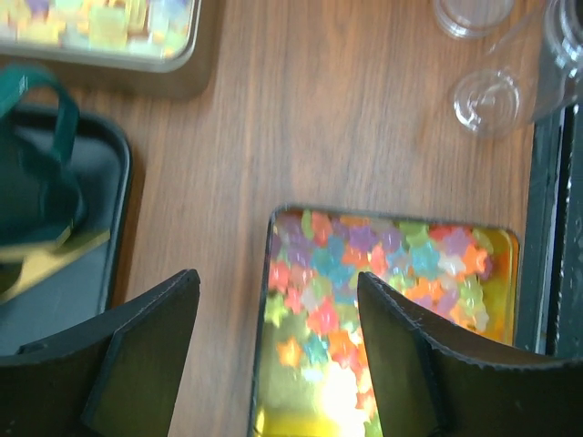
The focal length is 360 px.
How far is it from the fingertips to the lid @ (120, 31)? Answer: approx 25.0cm
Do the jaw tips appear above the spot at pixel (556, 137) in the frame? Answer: no
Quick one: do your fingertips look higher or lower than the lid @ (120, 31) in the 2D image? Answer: lower
